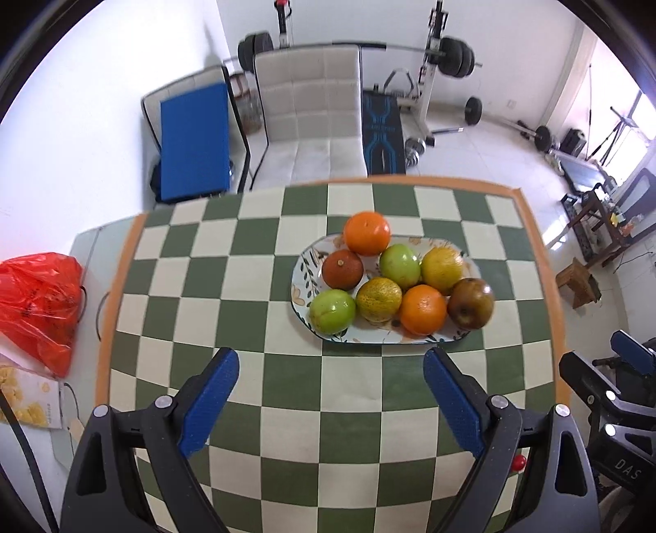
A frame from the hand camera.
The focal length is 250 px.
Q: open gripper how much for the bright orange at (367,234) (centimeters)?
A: roughly 6.2 centimeters
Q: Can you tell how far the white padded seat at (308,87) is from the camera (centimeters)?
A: roughly 76.0 centimeters
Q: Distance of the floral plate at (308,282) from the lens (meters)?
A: roughly 0.356 meters
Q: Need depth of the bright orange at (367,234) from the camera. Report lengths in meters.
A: roughly 0.315 meters
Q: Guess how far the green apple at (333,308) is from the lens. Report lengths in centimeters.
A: roughly 29.5 centimeters
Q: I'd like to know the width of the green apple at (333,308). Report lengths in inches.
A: roughly 2.3 inches
